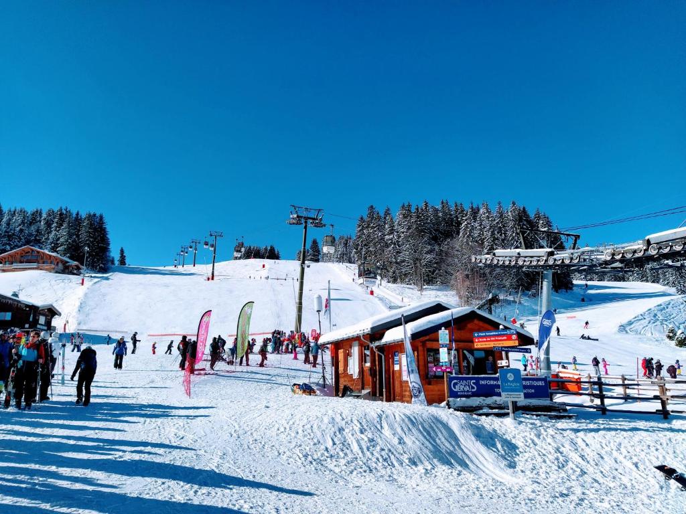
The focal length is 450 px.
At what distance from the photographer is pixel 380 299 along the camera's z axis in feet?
175

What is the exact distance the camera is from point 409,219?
233 feet

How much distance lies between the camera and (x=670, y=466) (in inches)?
379

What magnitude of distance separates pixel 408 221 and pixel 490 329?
55.9 m

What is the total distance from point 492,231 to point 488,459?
186 ft

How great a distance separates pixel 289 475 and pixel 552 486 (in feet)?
15.8

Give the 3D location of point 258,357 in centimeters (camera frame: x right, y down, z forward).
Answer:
(-496, 594, 2669)

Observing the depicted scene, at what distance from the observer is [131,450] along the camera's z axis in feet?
22.3

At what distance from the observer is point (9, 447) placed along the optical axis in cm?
647

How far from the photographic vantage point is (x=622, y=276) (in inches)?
2940

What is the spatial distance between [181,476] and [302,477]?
1.76 m

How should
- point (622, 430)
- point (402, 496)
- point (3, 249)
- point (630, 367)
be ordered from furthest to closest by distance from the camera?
1. point (3, 249)
2. point (630, 367)
3. point (622, 430)
4. point (402, 496)

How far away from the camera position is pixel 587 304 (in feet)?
185

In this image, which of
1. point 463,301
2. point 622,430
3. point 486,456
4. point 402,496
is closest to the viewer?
point 402,496

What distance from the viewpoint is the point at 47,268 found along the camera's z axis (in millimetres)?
61000

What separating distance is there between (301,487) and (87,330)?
36112mm

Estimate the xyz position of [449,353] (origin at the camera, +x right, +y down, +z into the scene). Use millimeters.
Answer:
(3584, 3267, 15281)

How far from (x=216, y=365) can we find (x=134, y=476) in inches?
718

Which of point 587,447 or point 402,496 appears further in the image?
point 587,447

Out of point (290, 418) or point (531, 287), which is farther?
point (531, 287)

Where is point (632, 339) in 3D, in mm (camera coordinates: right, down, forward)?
(24840, 7109, 38906)

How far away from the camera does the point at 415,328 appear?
14148 mm

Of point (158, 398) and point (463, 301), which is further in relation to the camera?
point (463, 301)
